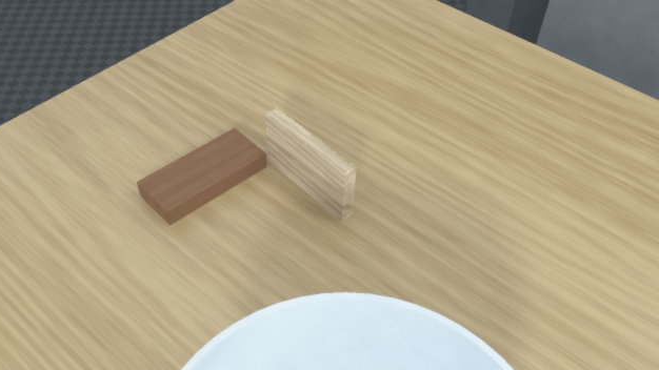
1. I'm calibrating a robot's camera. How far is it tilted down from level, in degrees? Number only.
47
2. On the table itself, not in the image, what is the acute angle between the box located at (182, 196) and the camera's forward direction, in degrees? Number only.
45
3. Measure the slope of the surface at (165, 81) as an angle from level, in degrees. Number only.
0
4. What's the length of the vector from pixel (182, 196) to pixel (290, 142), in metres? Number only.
0.07
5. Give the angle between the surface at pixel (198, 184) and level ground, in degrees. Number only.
1
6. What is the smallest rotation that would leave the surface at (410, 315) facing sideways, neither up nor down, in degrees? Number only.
3
